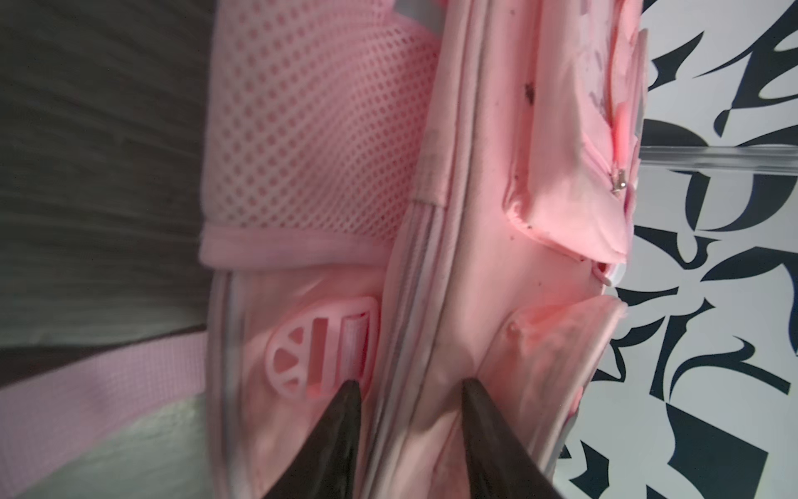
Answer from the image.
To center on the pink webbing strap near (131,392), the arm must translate left.
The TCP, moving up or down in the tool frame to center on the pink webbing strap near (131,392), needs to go 0.1 inches up.
